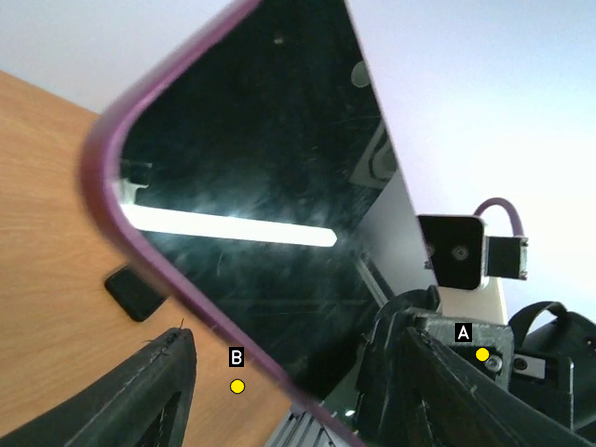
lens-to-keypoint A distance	15.5 centimetres.
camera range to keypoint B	58.6 centimetres.
